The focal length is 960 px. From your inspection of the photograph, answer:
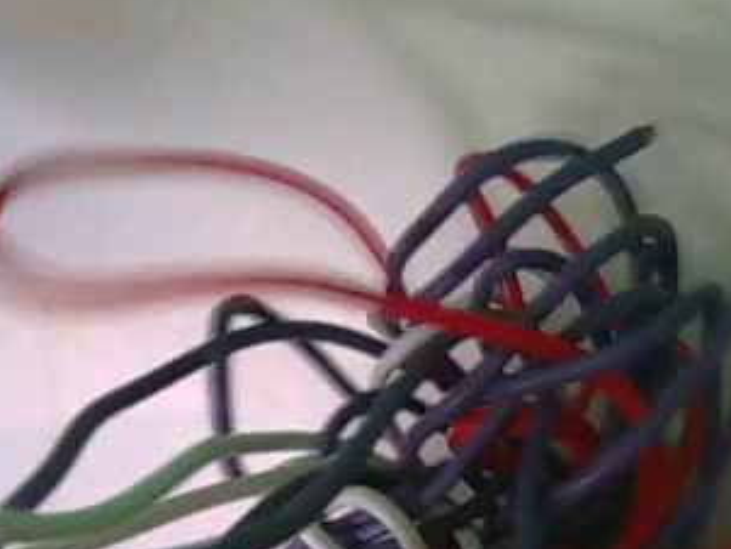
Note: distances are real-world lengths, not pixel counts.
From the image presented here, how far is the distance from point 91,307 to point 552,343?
11.8 centimetres

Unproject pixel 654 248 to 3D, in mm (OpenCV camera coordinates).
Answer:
(29, -3, 94)

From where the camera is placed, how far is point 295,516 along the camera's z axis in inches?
3.02

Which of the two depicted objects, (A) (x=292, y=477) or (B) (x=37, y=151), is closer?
(A) (x=292, y=477)

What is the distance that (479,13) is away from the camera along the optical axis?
11.7 cm

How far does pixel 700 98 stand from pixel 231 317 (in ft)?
0.25

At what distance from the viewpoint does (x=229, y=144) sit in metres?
0.15

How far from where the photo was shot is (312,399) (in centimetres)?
13.7

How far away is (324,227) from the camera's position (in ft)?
0.45

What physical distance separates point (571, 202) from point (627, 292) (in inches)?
0.91

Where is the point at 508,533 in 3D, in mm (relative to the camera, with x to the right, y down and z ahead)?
(12, 23, 81)

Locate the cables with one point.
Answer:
(523, 453)

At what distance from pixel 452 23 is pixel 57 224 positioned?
9.8cm

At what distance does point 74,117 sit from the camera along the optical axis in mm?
183

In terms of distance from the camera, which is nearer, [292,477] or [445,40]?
[292,477]

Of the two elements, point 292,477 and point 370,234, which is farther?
point 370,234

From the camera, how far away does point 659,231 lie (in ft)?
0.31

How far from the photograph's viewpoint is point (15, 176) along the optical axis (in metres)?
0.20
